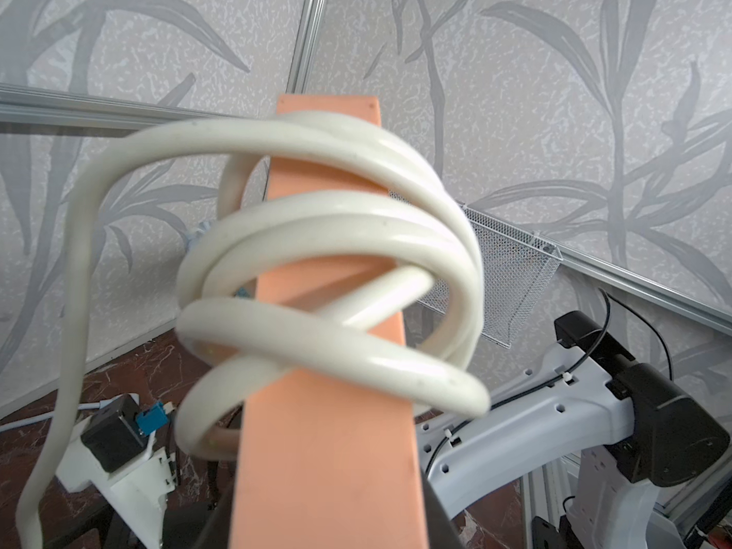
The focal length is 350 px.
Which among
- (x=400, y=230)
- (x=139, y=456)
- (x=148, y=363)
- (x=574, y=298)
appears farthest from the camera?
(x=574, y=298)

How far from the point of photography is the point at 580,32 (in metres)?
0.606

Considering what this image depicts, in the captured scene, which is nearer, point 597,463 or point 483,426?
point 483,426

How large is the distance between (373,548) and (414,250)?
48 millimetres

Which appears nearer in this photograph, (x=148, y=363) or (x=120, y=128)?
(x=120, y=128)

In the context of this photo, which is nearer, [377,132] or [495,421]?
[377,132]

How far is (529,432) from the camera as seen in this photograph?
277 millimetres

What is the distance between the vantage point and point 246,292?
69mm

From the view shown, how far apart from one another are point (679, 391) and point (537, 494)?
512 millimetres

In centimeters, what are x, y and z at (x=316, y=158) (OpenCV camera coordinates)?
(-1.2, -2.6, 8.0)

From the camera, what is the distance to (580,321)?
0.325 metres

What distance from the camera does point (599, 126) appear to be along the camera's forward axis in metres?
0.634

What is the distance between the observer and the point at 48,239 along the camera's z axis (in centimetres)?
43.1

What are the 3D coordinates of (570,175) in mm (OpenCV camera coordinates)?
(366, -169, 667)

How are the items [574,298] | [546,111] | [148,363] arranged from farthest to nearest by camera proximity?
[574,298] > [546,111] > [148,363]

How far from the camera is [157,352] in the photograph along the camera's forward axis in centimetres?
61.1

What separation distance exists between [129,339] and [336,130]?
0.720 m

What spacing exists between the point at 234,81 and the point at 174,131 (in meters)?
0.665

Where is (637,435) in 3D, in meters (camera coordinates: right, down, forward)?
(0.203, 0.113, 0.288)

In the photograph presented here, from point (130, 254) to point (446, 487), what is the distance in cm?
64.9

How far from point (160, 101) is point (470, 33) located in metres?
0.558

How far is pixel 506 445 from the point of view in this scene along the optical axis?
27.7cm

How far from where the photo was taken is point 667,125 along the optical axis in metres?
0.605
